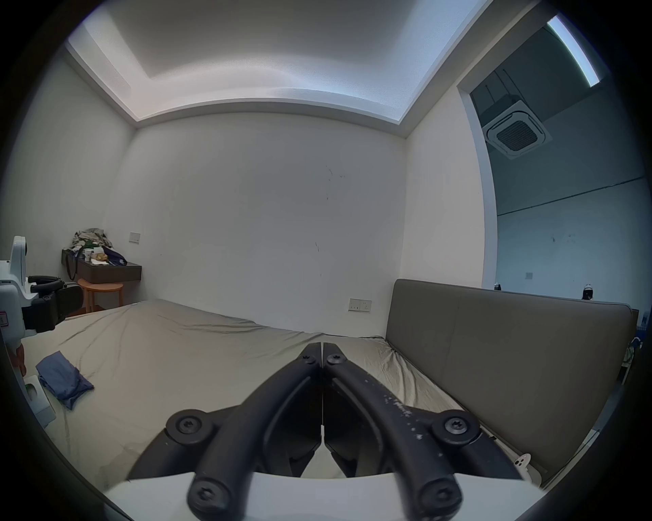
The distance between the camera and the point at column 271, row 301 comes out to 4.5 ft.
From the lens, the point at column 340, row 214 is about 4.8 ft away.
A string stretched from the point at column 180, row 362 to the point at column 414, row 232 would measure 5.3 ft.
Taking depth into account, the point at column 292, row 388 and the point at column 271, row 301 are 4.6 ft apart.
